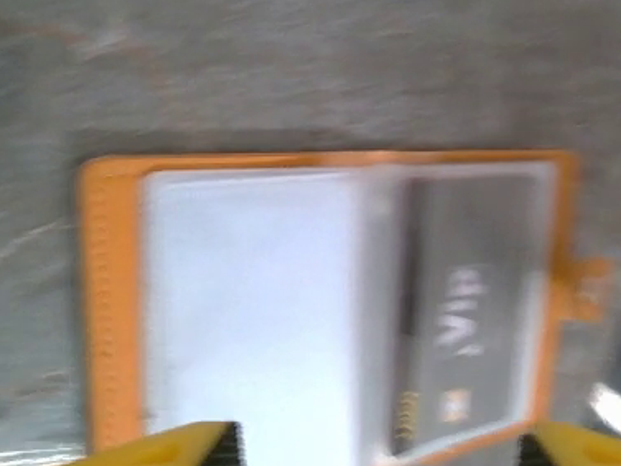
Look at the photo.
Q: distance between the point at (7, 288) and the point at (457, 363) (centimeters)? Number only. 12.9
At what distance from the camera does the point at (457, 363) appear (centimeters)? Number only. 20.5
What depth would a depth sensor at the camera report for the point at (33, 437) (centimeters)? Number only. 15.9
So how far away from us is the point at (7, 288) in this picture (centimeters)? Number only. 15.0
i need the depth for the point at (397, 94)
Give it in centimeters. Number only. 18.4
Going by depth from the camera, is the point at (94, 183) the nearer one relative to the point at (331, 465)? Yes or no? yes
